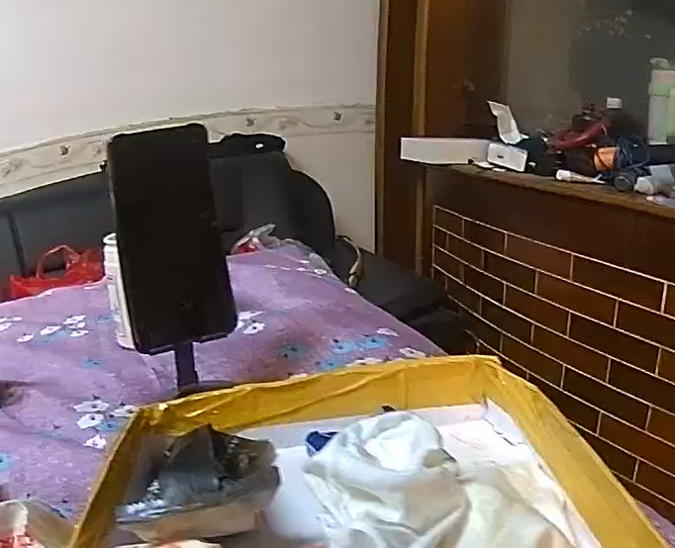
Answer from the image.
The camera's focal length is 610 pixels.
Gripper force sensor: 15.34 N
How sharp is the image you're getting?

Somewhat soft and grainy.

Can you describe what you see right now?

I see an indoor room with a purple floral cover, a phone-like black device on a stand, an open box with yellow edges holding a white cloth and a dark plastic package, and a cluttered ledge above a brown brick-patterned panel.

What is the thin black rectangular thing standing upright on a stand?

It looks like a smartphone with a dark screen.

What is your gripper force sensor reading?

My gripper force sensor reads 15.34 N.

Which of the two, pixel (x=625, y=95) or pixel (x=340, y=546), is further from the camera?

Pixel (x=625, y=95)

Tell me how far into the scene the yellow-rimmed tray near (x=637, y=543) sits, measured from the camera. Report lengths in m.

0.19 m

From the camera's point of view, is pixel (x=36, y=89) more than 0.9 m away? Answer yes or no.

Yes

